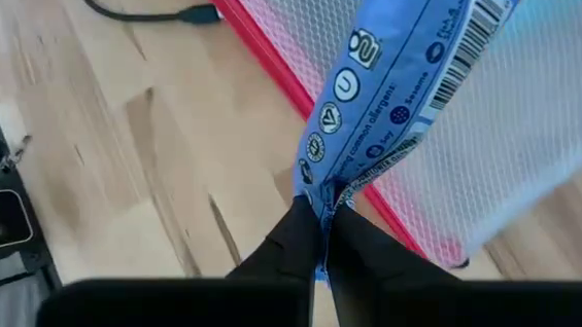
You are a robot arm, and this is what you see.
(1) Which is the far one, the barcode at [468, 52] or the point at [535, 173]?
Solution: the point at [535, 173]
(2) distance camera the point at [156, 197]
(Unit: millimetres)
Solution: ~245 mm
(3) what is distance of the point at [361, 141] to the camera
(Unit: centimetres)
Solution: ~8.0 cm
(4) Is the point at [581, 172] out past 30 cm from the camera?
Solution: no
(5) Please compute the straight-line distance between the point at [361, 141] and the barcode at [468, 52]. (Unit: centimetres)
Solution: ~3.0 cm
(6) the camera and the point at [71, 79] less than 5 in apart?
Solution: no
